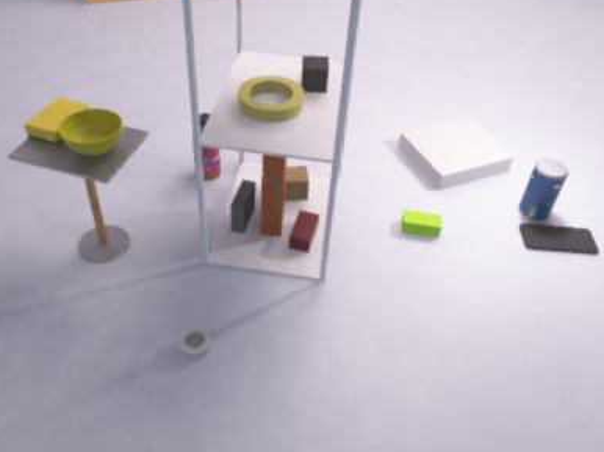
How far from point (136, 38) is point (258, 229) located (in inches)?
35.35

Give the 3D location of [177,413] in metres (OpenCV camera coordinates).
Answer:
(-0.188, 0.283, 0.908)

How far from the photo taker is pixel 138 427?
0.888m

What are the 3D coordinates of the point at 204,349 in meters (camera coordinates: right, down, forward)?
(-0.158, 0.199, 0.969)

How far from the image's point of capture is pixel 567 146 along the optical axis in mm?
1475

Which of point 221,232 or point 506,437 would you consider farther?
point 221,232

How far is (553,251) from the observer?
3.945 feet

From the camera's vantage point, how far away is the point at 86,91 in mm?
1532

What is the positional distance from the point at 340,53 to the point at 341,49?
0.031 meters

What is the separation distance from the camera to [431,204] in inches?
50.73

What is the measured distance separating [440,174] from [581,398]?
52.8cm

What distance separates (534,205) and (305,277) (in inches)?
20.13

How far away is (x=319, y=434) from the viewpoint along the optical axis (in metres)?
0.899

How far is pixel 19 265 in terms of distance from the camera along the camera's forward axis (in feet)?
3.602

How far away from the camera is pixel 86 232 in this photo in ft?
3.797

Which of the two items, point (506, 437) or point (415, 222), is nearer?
point (506, 437)

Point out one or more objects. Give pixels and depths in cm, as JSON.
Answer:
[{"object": "box", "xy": [243, 207], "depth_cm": 113.3}, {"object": "block", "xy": [304, 232], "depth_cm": 114.7}]
